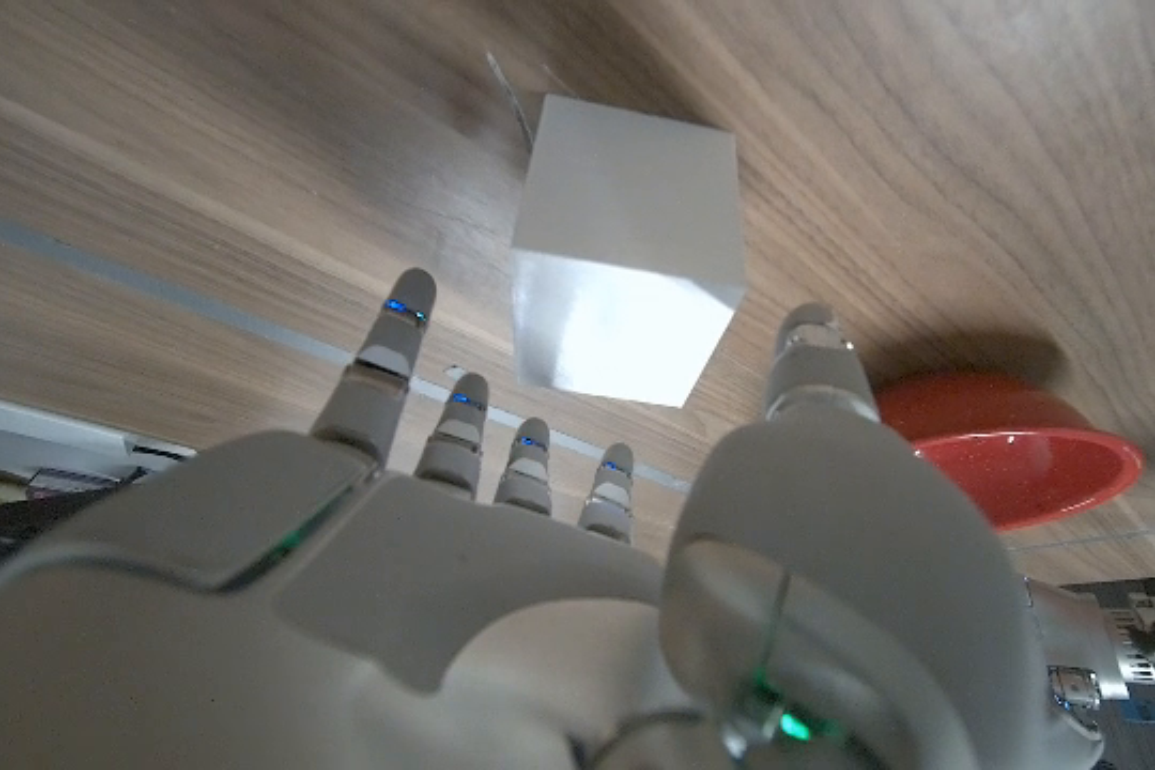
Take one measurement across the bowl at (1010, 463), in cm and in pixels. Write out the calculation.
True span ≈ 13.2 cm
Edge pixels: (896, 385), (1096, 505)
Span in the image = sqrt((1096 - 896)^2 + (505 - 385)^2) = 233 px
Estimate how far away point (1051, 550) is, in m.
0.520
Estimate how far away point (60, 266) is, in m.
0.243
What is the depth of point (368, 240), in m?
0.215
